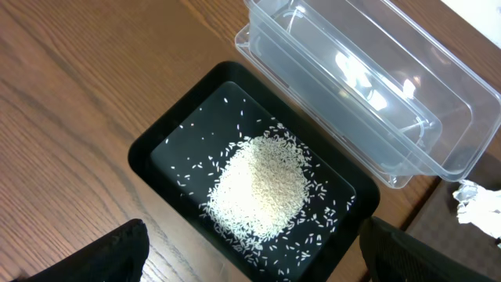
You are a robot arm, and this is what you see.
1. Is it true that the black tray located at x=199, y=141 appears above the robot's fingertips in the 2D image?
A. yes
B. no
A
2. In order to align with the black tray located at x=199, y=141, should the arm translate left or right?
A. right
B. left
B
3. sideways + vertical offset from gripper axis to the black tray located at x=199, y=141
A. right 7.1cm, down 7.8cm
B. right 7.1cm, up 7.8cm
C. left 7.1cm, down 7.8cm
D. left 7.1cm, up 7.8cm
C
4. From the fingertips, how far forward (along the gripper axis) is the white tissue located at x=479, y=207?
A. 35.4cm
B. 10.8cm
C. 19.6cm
C
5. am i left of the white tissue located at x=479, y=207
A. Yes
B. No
A
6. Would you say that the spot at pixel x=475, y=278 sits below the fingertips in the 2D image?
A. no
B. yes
B
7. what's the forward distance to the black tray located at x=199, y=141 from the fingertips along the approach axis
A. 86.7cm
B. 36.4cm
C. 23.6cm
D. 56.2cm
C
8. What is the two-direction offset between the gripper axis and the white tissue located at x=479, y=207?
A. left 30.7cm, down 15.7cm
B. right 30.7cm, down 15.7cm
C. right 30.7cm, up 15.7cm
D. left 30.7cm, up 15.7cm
B
